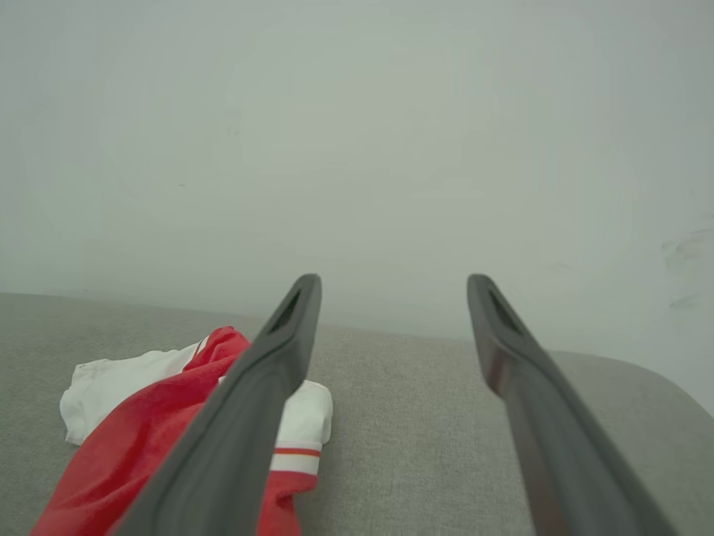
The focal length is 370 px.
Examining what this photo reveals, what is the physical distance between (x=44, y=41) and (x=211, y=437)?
2.930 feet

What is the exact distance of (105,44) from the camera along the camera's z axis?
0.625 metres

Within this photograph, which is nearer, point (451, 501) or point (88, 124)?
point (451, 501)

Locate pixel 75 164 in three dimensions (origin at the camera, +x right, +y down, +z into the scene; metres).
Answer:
(-0.534, -0.196, 0.715)

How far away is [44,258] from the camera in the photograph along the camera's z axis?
0.809m

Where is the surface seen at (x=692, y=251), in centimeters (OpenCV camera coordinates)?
(53.2, -2.7, 51.9)

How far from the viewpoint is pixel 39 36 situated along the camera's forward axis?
2.123 feet

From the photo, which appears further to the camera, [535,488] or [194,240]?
[194,240]

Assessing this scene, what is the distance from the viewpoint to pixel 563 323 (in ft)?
1.982

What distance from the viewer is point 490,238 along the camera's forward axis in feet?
1.921

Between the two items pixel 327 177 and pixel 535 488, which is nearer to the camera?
pixel 535 488

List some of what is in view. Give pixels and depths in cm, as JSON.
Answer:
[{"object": "crumpled red jersey garment", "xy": [130, 439], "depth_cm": 26.1}, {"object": "plain white wall", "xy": [390, 149], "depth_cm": 57.5}]

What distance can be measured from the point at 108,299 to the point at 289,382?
0.883 meters

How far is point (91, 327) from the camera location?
49.9 cm

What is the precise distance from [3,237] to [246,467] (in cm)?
106.5

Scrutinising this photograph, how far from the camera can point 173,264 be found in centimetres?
73.7

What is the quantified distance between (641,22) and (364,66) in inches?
15.40

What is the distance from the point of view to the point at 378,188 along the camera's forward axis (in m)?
0.599
